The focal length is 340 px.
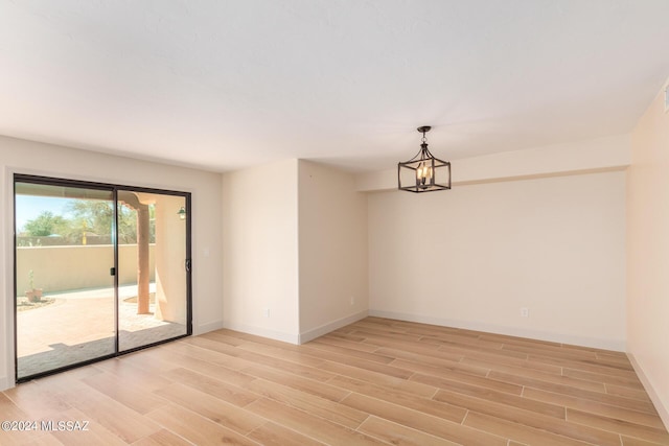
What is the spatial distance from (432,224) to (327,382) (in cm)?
311

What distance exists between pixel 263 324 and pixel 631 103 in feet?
15.6

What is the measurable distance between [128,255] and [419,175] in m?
3.75

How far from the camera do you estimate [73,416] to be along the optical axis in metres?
2.80

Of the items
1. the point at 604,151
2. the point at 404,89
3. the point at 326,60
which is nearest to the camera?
the point at 326,60

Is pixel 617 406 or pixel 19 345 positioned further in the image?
pixel 19 345

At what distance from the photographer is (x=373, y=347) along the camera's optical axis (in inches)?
173

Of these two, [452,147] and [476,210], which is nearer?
[452,147]

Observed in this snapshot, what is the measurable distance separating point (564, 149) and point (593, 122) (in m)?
0.81

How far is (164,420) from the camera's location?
2717 millimetres

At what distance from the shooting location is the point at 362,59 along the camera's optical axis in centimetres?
203

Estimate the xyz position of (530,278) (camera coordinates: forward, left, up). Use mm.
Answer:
(4695, -2691, -761)

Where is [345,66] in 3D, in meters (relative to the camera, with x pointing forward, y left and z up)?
(2.12, -0.07, 0.97)

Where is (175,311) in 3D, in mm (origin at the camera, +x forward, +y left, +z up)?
(4945, 2305, -1285)

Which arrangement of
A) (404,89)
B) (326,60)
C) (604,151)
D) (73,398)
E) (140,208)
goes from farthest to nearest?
(140,208), (604,151), (73,398), (404,89), (326,60)

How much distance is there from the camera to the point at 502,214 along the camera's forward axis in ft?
16.1

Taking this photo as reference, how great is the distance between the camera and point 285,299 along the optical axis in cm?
471

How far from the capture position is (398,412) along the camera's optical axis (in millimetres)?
2789

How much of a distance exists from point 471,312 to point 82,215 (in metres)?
5.32

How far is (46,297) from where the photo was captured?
3.70 metres

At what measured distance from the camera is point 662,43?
1878mm

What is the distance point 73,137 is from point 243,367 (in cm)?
296
